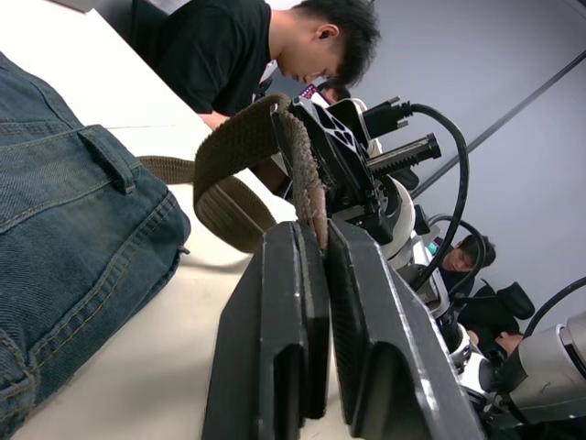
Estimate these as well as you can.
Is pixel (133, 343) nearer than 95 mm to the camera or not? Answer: No.
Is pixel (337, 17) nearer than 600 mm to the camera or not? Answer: No.
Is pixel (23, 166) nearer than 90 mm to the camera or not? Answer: No.
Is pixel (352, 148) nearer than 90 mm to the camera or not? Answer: No.
